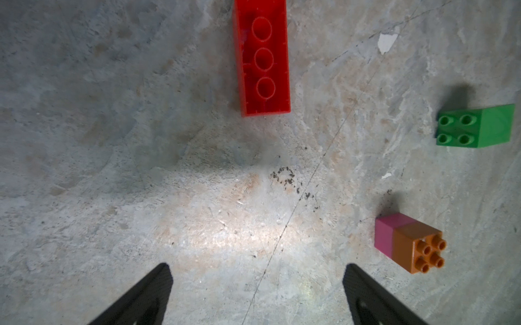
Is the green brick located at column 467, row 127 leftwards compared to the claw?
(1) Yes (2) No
2

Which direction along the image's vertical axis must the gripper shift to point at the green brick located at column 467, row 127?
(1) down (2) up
2

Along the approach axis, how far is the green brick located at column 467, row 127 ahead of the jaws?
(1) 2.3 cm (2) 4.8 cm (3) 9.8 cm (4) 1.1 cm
3

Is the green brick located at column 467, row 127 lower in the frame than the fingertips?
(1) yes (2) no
2

